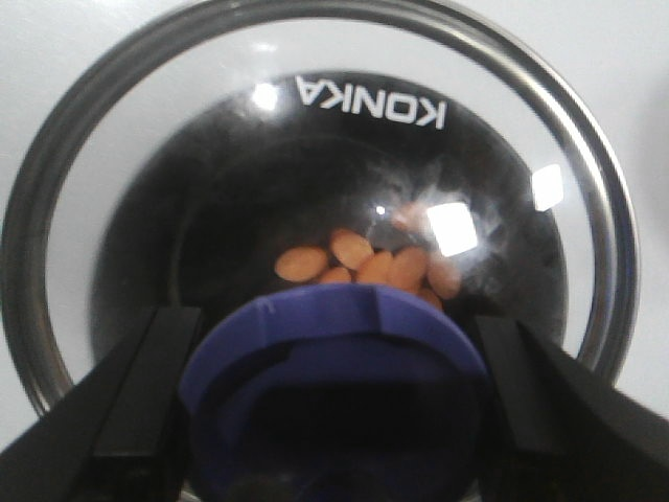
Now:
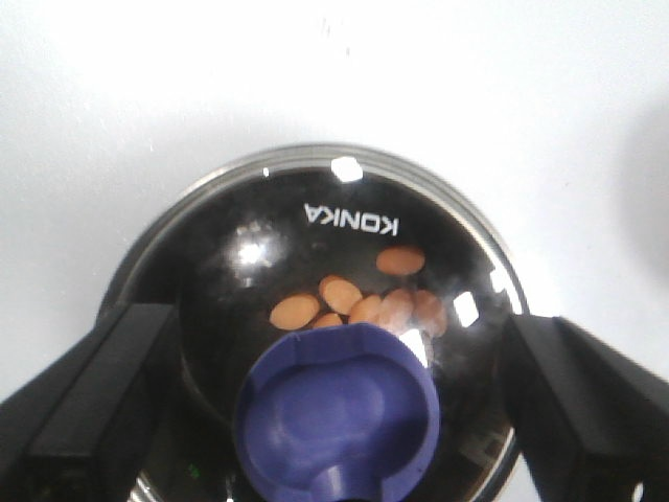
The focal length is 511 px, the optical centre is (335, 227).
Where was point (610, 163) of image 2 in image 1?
[633, 119]
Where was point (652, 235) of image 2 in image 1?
out of view
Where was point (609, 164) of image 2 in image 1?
[632, 120]
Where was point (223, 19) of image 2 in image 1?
out of view
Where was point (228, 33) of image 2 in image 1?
out of view
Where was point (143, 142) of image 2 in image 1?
hidden
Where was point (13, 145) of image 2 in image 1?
out of view
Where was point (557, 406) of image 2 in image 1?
on the gripper
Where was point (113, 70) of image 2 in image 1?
out of view
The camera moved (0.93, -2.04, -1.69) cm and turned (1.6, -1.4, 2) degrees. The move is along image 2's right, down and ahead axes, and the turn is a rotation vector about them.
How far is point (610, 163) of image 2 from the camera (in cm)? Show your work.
Same point in image 1: (633, 119)
Lens distortion: small
Corrected for the turn = (633, 119) rotated by (-1.6, 1.4, -2) degrees = (644, 122)
Shift in y = 122 - 163 = -41 px
Pixels from centre = 122 - 227 = -105 px
Depth = (focal length * move down - pixels from centre * move ahead) / shift = (511 * (-2.04) - (-105) * (-1.69)) / (-41) = (-1042.44 - 177.45) / (-41) = -1219.89 / (-41) = 29.8 cm
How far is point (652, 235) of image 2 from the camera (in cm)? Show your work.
Same point in image 1: out of view, so can't triangulate
Estimated depth ≈ 30.4 cm
